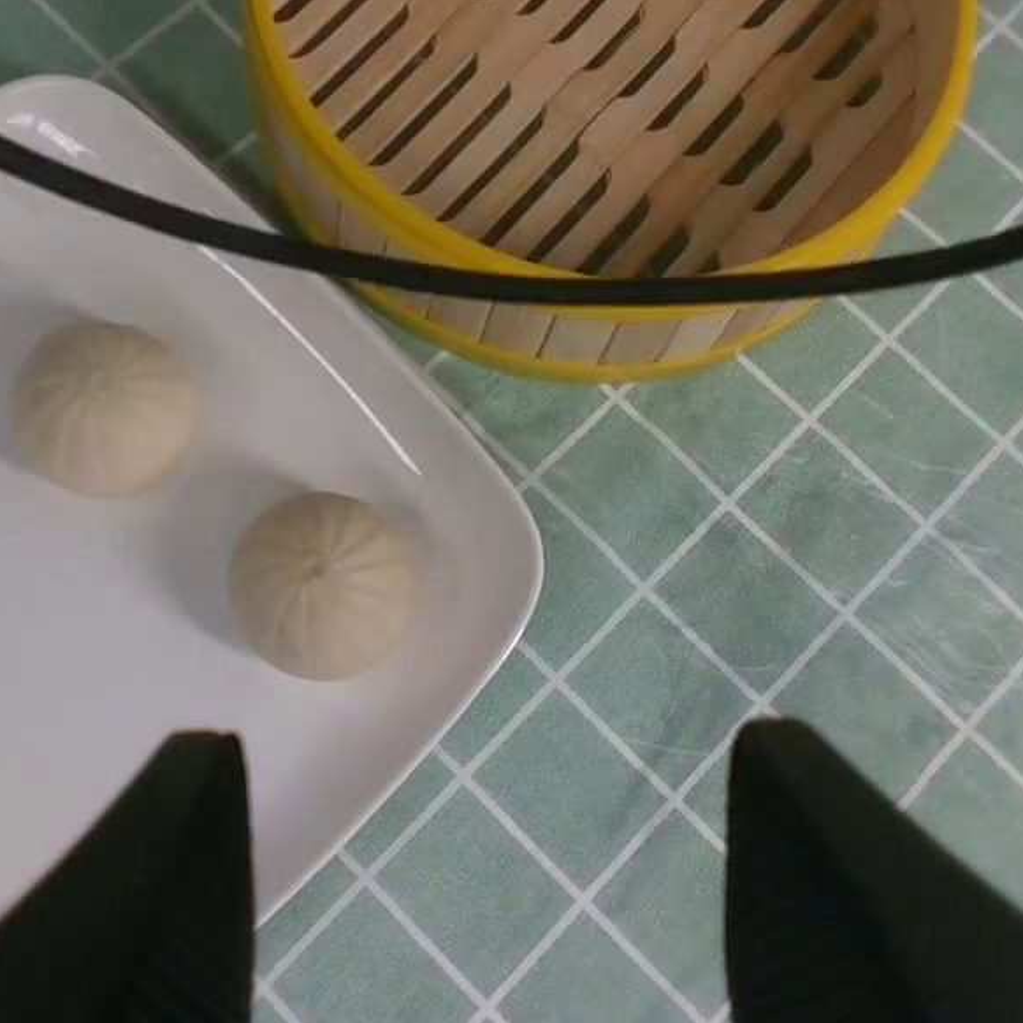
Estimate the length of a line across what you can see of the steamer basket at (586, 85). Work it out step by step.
Actual size ≈ 22.0 cm
Opposite edges: (248, 23), (974, 23)
Size in pixels = 974 - 248 = 726 px
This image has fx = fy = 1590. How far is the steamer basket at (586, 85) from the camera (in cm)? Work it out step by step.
Depth = focal length × actual size / size in pixels = 1590 × 22.0 / 726 = 48.2 cm
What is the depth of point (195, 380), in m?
0.485
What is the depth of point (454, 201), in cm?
49.6
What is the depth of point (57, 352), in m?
0.454
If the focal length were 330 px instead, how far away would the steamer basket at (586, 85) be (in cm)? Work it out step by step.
Depth = focal length × actual size / size in pixels = 330 × 22.0 / 726 = 10.0 cm
